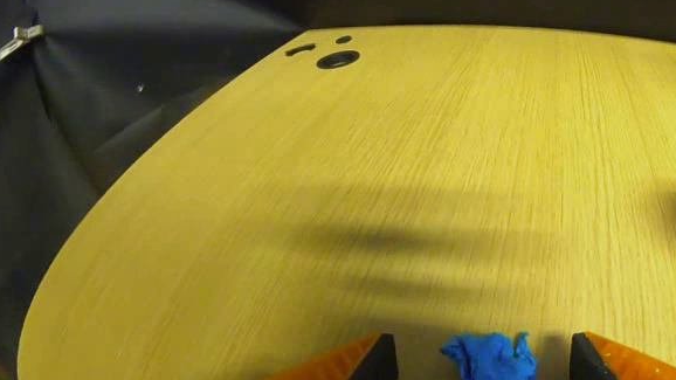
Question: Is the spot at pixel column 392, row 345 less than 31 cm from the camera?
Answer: Yep

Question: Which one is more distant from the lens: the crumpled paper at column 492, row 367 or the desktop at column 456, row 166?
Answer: desktop

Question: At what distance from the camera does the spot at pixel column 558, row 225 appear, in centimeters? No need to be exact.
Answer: 18

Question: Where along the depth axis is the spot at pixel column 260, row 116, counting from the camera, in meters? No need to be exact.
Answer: 0.37

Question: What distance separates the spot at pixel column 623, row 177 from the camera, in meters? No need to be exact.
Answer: 0.19

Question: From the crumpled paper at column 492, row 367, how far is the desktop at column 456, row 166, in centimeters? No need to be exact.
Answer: 15

